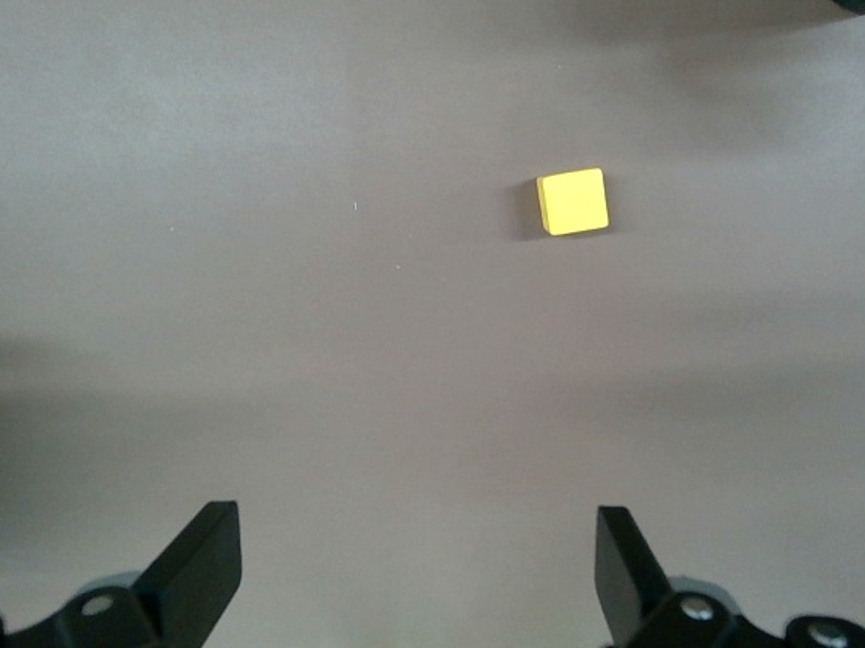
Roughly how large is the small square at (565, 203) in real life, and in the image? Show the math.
Physical size ≈ 5.5 cm
Edges: (541, 208), (606, 197)
Apparent size = sqrt((606 - 541)^2 + (208 - 197)^2) = 66 px
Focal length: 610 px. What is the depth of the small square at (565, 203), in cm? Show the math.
Distance from the camera = focal length * physical size / apparent size = 610 * 5.5 / 66 = 50.8 cm
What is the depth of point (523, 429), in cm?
59.9
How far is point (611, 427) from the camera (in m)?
0.597
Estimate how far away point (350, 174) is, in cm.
55.2
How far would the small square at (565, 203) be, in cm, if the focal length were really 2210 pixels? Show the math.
Distance from the camera = focal length * physical size / apparent size = 2210 * 5.5 / 66 = 184.2 cm
